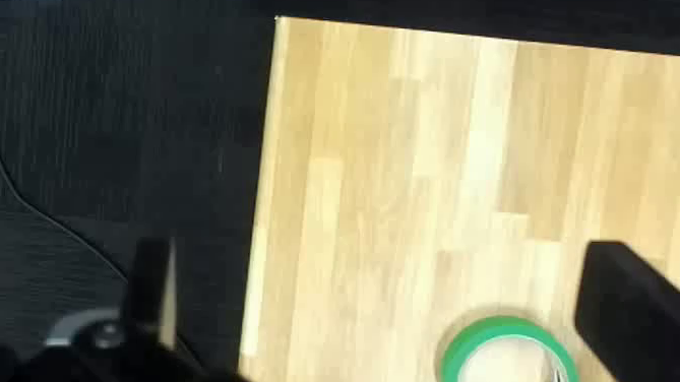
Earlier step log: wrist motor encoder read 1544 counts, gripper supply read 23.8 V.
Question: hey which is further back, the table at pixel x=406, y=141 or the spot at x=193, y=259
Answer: the spot at x=193, y=259

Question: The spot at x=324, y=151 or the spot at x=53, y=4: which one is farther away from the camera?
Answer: the spot at x=53, y=4

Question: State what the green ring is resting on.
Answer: The green ring is resting on the light wooden surface.

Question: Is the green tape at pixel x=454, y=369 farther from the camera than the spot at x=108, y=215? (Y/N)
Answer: N

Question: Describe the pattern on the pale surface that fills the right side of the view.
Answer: staggered wood-grain strips

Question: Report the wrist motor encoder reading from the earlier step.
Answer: 1544 counts

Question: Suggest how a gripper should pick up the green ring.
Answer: pinch the ring's wall, one finger inside

